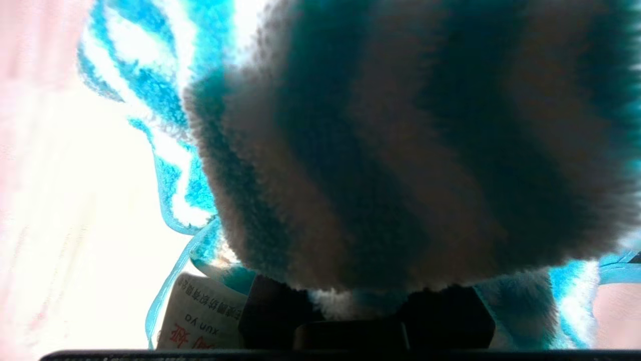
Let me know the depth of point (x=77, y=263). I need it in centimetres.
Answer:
15.4
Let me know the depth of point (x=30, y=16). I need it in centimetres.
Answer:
13.1
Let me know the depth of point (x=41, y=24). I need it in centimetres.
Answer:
13.1
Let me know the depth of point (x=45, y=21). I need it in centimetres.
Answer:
13.1
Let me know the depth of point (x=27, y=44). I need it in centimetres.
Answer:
13.2
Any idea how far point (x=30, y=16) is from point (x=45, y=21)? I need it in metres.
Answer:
0.006
